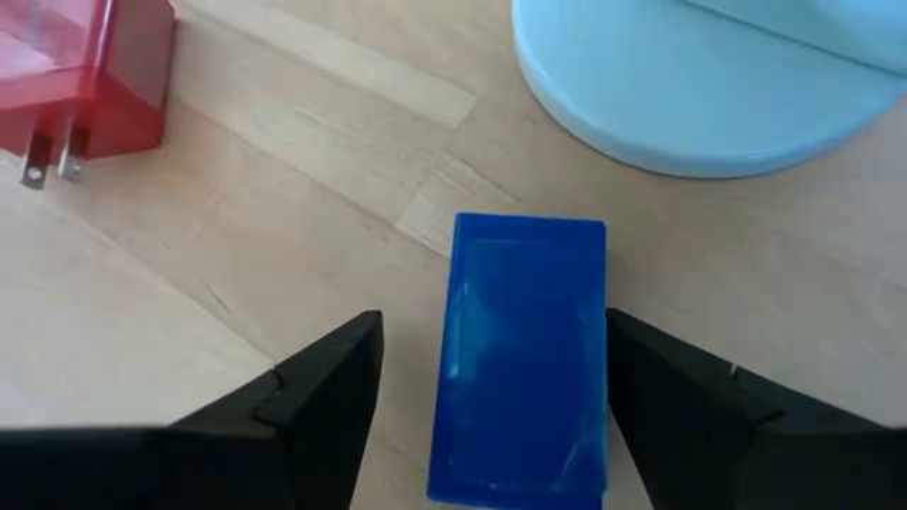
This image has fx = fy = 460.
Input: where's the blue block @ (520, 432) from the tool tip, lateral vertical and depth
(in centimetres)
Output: 0.3 cm to the right, then 0.9 cm down, then 2.4 cm back
